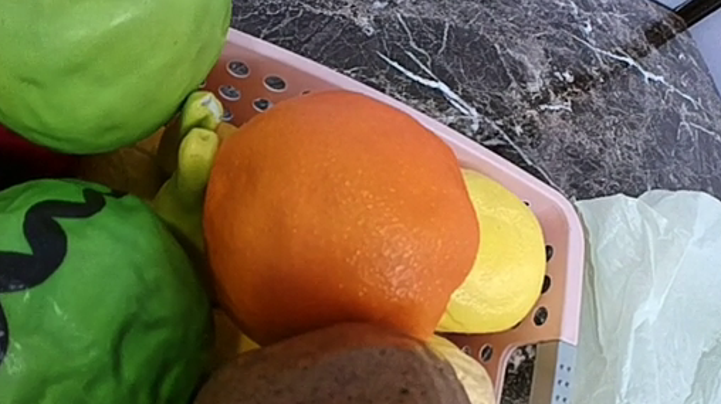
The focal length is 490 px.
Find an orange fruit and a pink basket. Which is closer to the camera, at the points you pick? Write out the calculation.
Orange fruit: pixel (338, 204), depth ~ 9.7 cm
Pink basket: pixel (256, 74), depth ~ 16.9 cm
Depths: 9.7 < 16.9
Answer: orange fruit
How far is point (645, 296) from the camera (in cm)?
18.0
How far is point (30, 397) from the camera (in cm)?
7.9
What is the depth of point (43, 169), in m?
0.135
